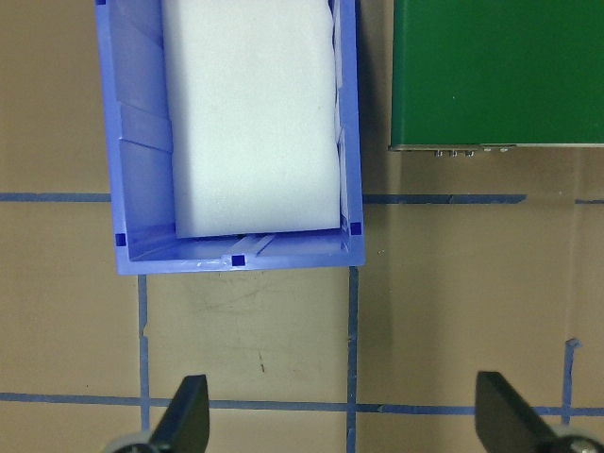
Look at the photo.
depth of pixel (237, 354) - 19.8 in
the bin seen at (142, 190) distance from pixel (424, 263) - 11.8 in
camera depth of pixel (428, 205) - 18.7 in
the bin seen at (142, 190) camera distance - 15.2 in
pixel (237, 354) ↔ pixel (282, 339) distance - 2.2 in
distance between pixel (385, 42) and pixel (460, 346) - 13.5 in
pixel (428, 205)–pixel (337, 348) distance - 7.5 in
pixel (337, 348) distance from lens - 19.5 in
